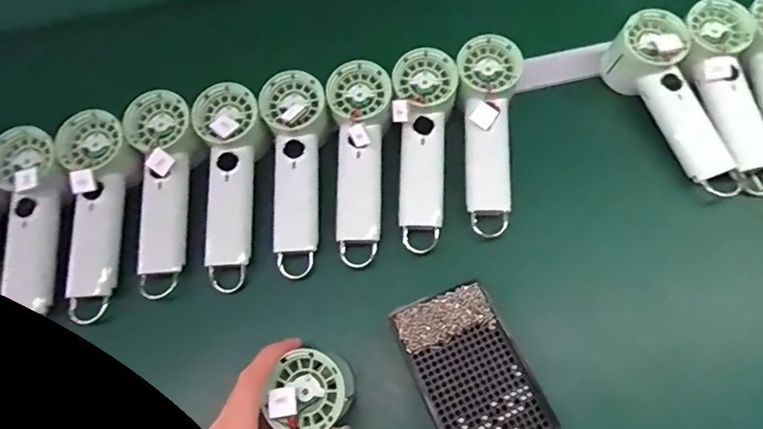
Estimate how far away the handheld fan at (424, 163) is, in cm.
48.5
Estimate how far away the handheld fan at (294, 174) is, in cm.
49.8
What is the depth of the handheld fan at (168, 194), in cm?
48.5
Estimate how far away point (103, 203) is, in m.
0.454
